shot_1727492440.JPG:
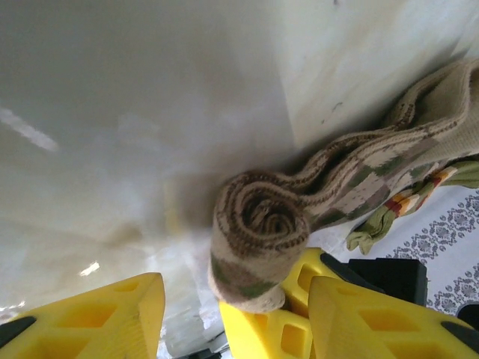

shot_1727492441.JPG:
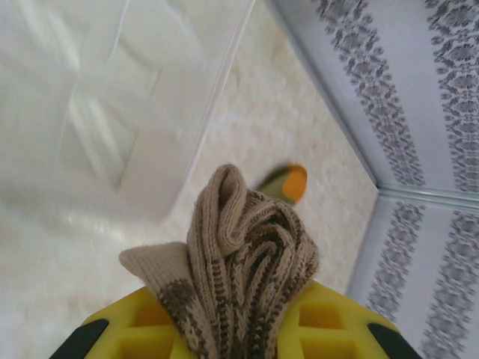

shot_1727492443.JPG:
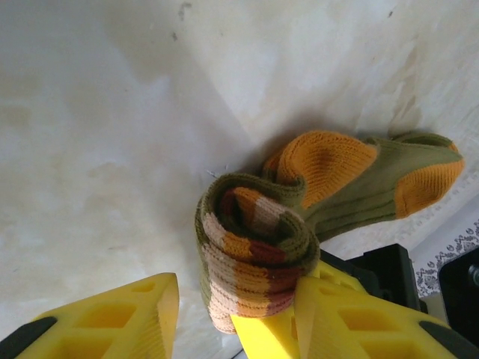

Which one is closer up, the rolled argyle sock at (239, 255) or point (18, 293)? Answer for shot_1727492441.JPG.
The rolled argyle sock at (239, 255).
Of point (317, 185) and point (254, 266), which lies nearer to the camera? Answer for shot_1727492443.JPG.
Point (254, 266).
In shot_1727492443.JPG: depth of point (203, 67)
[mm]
77mm.
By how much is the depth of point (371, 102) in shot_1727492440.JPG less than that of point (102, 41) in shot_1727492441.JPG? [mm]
165mm.
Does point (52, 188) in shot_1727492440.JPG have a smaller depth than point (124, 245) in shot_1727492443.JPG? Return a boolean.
True
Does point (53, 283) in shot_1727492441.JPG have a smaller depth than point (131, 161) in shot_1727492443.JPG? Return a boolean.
False
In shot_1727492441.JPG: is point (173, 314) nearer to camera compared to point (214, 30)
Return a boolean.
True
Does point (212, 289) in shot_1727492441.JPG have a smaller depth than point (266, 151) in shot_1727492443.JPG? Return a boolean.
True
